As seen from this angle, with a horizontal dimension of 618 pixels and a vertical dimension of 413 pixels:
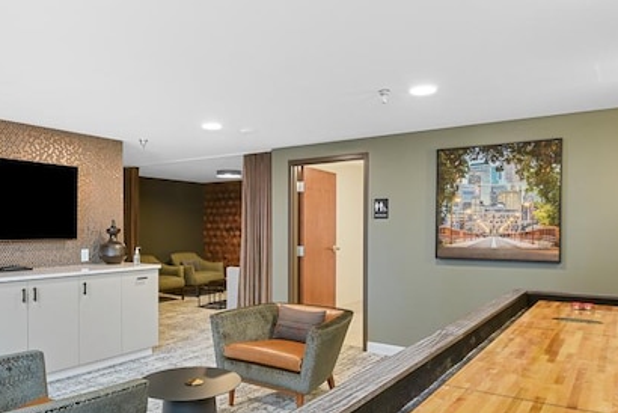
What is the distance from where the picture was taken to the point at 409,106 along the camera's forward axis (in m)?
3.92

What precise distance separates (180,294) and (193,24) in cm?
723

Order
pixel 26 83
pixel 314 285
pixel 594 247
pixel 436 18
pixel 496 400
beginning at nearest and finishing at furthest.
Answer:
1. pixel 496 400
2. pixel 436 18
3. pixel 26 83
4. pixel 594 247
5. pixel 314 285

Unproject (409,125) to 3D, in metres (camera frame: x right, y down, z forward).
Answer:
(0.92, -0.75, 4.67)

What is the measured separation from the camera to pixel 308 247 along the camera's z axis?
6184 millimetres

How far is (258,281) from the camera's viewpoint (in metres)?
6.29

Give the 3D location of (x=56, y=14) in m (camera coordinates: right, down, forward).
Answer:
(-1.13, -0.86, 2.18)

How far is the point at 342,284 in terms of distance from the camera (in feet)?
24.6

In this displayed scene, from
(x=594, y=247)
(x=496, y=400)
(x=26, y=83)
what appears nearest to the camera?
(x=496, y=400)

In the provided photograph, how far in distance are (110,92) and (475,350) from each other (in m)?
2.88

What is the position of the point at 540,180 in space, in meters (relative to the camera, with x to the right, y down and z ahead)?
(1.95, -0.22, 4.29)

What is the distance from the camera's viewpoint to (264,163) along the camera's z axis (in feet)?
20.4

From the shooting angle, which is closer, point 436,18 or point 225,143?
point 436,18

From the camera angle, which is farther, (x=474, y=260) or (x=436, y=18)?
(x=474, y=260)

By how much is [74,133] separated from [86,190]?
1.92 feet

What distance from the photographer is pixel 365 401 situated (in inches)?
47.1

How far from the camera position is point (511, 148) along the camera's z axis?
14.5ft

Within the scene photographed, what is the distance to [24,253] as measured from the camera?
14.6ft

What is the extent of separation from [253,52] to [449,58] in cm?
109

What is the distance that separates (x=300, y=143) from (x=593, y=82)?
3049 millimetres

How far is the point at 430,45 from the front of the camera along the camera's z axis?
104 inches

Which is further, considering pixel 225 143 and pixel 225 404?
pixel 225 143

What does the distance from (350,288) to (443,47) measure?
5.60 metres
